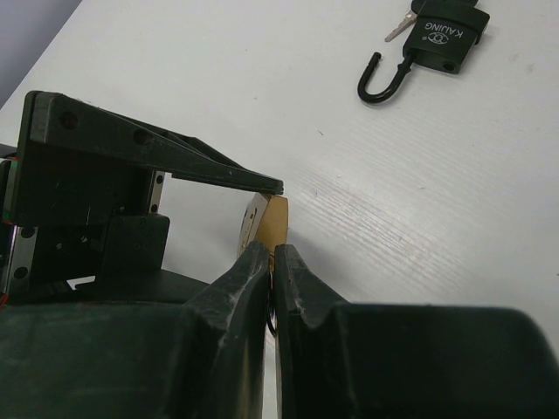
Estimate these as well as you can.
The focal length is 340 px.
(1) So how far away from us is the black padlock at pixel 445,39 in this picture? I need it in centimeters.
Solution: Roughly 28.7 cm.
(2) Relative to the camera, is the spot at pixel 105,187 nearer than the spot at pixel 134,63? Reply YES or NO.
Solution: YES
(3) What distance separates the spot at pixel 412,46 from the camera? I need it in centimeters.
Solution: Depth: 29.8 cm.
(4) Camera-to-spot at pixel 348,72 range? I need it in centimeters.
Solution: 34.2 cm or so.
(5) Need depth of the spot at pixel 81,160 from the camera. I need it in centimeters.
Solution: Around 16.9 cm.
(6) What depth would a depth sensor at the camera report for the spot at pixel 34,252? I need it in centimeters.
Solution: I'd say 16.7 cm.
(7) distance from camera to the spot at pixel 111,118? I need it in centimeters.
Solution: I'd say 15.9 cm.
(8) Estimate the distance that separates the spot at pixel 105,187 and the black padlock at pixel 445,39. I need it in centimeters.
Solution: About 28.9 cm.
